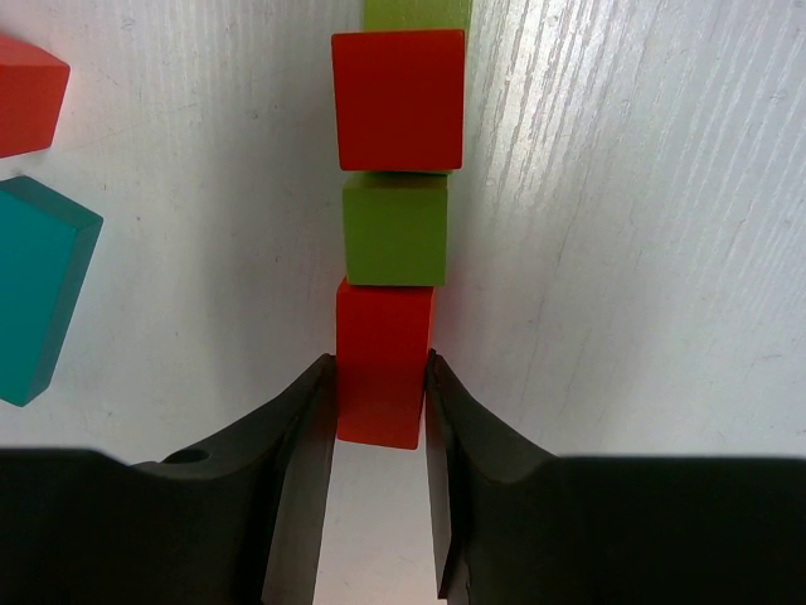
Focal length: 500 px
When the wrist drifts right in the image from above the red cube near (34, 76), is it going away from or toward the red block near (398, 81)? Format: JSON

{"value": "toward"}

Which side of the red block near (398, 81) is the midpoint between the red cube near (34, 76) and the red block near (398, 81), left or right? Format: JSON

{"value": "left"}

